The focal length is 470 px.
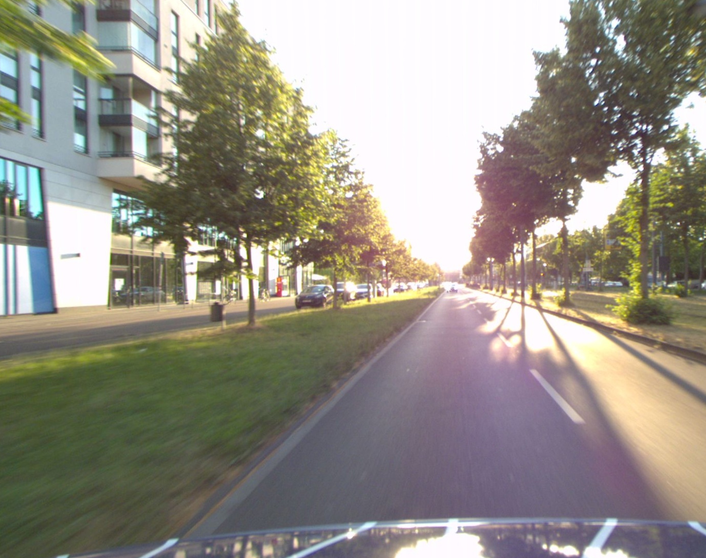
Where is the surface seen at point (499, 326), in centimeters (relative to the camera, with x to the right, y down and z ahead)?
(535, 170, 1617)

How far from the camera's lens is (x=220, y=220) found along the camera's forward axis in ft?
43.1

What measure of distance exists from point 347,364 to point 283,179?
652 cm

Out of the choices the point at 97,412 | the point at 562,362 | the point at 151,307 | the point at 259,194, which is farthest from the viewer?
the point at 151,307

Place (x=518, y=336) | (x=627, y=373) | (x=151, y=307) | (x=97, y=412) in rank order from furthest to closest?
(x=151, y=307) > (x=518, y=336) > (x=627, y=373) > (x=97, y=412)

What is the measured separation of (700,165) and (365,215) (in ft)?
76.7

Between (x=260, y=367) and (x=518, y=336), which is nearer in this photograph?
(x=260, y=367)

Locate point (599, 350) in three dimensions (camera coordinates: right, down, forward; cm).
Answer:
(546, 159, 943)

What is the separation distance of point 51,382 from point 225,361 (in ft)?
8.53

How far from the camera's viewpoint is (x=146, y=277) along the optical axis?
108 ft

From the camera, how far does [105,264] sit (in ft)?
96.2

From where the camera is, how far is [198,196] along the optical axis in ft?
49.0

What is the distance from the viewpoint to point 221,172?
1321cm

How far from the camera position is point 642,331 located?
1103 cm

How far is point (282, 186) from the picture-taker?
13181 mm

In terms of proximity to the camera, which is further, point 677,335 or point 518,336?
point 518,336

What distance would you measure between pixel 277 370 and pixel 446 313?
54.2 ft

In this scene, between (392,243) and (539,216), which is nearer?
(539,216)

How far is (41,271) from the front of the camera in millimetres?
25652

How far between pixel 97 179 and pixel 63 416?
25.7 metres

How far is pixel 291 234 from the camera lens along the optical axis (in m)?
13.6

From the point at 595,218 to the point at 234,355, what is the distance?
49.2 meters

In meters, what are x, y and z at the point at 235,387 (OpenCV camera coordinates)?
(-1.65, 1.63, 7.60)
